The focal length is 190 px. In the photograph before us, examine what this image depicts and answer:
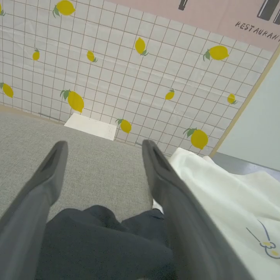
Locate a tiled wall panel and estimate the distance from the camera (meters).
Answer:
[102, 58], 0.762 meters

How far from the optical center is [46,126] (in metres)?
0.367

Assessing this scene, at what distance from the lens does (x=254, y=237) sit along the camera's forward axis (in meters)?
0.296

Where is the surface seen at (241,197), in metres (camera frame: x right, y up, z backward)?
(0.158, -0.091, -0.344)

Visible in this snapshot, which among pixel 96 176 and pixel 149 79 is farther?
pixel 149 79

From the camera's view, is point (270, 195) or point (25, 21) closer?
point (270, 195)

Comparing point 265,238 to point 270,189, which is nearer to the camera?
point 265,238

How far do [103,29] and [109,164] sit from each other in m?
0.611

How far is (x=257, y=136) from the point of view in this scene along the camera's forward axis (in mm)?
1164

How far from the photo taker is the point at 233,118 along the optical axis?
0.907 meters

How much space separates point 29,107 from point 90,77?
364 millimetres

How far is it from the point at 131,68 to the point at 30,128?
554mm

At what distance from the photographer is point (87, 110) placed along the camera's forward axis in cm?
88.1

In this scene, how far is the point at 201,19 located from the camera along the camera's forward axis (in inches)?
27.99

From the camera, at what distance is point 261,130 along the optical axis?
1144 millimetres

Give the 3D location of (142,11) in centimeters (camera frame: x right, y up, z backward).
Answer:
(0.9, 46.3, -68.6)

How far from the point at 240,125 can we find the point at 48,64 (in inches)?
39.95

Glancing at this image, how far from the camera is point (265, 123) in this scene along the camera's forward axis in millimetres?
1125
